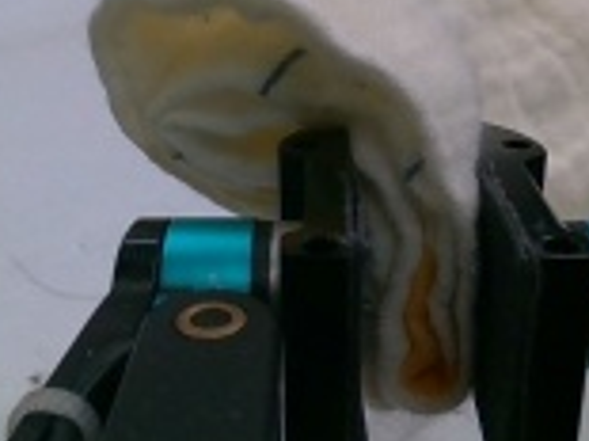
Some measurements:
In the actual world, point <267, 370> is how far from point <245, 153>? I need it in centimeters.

4.8

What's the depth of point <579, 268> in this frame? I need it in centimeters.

7.5

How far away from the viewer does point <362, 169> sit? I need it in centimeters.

9.5

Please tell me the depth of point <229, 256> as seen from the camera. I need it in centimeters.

8.4

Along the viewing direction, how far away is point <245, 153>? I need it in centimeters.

10.8

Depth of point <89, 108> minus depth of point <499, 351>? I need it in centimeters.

27.5

